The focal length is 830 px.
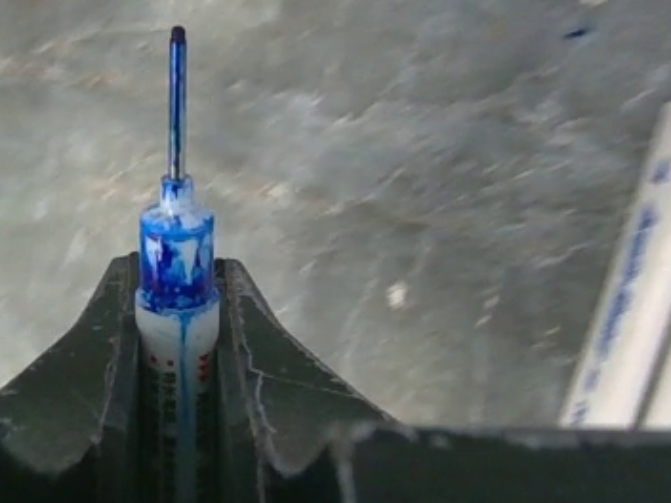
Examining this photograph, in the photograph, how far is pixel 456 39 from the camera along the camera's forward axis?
0.176 m

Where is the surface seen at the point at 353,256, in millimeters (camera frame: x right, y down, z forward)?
(3, 1, 193)

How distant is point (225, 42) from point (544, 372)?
0.333 ft

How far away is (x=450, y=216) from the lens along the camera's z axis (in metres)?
0.187

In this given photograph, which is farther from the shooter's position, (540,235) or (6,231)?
(6,231)

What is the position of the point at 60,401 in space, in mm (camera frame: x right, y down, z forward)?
(-28, 15, 82)

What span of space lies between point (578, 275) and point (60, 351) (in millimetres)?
122

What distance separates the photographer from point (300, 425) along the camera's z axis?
0.259 feet

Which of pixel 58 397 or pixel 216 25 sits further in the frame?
pixel 216 25

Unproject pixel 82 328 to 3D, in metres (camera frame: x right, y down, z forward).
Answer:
(-0.033, 0.010, 0.105)

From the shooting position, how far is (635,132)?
17.5cm

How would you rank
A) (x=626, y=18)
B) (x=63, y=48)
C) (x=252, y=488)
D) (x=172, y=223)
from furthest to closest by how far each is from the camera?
(x=63, y=48), (x=626, y=18), (x=172, y=223), (x=252, y=488)

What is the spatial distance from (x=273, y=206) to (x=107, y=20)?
0.196ft

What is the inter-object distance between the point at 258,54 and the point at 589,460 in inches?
6.25

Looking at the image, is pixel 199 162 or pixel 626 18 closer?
pixel 626 18

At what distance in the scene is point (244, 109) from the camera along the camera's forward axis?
7.39 inches

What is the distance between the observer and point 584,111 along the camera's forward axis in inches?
6.92

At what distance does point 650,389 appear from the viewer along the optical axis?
0.608ft

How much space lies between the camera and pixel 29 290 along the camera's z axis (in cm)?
21.2

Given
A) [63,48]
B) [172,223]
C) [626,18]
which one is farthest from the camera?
[63,48]

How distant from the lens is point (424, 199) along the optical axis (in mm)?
187
